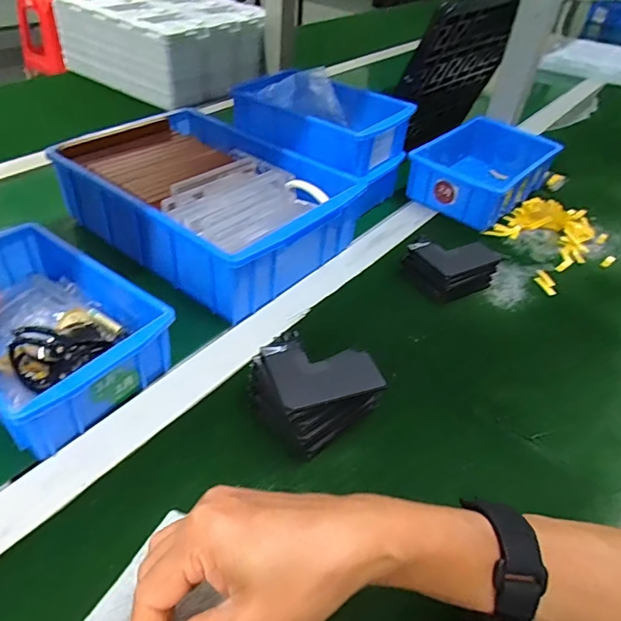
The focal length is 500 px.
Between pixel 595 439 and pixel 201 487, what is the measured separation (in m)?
0.309

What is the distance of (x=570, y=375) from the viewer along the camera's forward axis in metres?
0.445

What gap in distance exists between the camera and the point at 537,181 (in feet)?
2.307

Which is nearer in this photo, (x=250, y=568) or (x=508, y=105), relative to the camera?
(x=250, y=568)

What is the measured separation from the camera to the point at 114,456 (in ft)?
1.170

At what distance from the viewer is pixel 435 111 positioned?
2.536 feet

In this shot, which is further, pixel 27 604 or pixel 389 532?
pixel 27 604

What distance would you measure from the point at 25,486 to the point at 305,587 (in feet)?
0.740

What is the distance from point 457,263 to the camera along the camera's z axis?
514 millimetres

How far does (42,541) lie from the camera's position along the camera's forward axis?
31.4cm

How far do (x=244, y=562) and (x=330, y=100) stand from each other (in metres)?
0.569

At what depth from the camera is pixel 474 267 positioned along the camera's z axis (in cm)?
51.8

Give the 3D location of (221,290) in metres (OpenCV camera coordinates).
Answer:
(-0.079, -0.018, 0.447)

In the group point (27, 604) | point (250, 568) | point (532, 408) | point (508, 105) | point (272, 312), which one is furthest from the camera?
point (508, 105)

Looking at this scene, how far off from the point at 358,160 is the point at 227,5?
0.620 m

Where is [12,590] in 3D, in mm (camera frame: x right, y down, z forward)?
(-175, 164, 294)

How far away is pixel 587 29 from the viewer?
1.826 meters

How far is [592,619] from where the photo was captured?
0.823ft

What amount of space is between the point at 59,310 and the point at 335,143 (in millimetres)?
334

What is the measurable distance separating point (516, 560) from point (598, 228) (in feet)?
1.788

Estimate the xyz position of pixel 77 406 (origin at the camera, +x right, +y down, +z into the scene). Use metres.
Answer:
(-0.164, 0.067, 0.353)

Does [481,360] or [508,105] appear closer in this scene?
[481,360]

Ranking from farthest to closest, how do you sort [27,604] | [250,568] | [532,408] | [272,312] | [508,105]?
[508,105], [272,312], [532,408], [27,604], [250,568]
